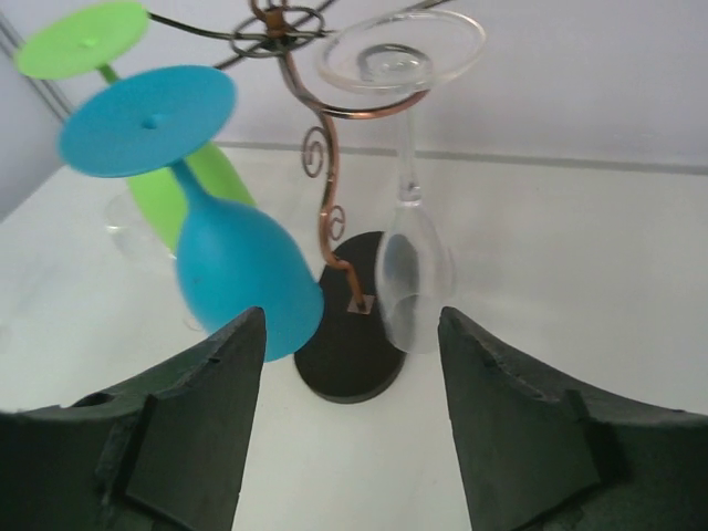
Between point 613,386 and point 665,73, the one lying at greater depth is point 665,73.
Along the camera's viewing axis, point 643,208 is 53 cm out.
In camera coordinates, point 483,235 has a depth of 54 cm.
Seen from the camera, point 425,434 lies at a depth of 40 cm.
